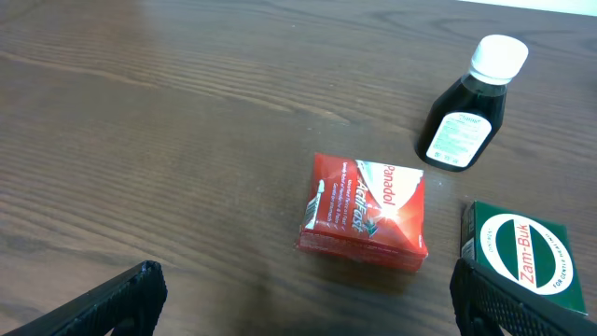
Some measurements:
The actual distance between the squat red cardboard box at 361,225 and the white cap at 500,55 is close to 144 mm.
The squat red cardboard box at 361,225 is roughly 80 mm across.
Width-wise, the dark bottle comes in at 46 mm.
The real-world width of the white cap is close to 30 mm.
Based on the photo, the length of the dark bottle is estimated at 112 mm.
